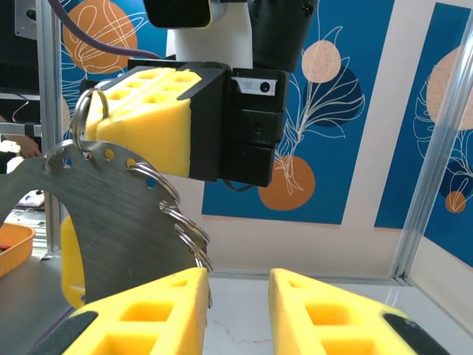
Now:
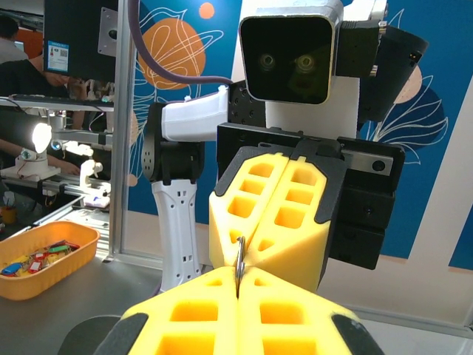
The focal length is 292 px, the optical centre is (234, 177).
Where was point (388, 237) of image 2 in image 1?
[323, 206]
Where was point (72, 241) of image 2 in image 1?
[3, 242]
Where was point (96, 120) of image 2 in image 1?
[20, 111]
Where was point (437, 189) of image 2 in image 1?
[361, 159]
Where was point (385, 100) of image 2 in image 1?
[292, 51]
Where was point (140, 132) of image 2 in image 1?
[73, 119]
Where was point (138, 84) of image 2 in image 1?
[66, 68]
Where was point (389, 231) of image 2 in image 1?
[324, 201]
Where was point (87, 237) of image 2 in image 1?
[20, 235]
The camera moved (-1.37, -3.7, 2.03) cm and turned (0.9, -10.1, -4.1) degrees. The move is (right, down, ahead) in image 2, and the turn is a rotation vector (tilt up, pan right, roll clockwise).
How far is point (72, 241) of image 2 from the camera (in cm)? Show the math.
Same point in image 1: (3, 242)
Lens distortion: small
With the camera's turn undone = (3, 242) rotated by (-0.9, 10.1, 4.1) degrees = (73, 226)
Disparity in y = 226 - 241 = -15 px
Pixels from centre = 226 - 177 = 49 px
Depth = (focal length × move down - pixels from centre × move ahead) / disparity = (292 × (-3.7) - 49 × 2.03) / (-15) = (-1080.4 - 99.47) / (-15) = -1179.87 / (-15) = 78.7 cm
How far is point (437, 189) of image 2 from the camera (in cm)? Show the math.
Same point in image 1: (361, 159)
Lens distortion: small
With the camera's turn undone = (361, 159) rotated by (-0.9, 10.1, 4.1) degrees = (429, 174)
Disparity in y = 174 - 189 = -15 px
Pixels from centre = 174 - 177 = -3 px
Depth = (focal length × move down - pixels from centre × move ahead) / disparity = (292 × (-3.7) - (-3) × 2.03) / (-15) = (-1080.4 - (-6.09)) / (-15) = -1074.31 / (-15) = 71.6 cm
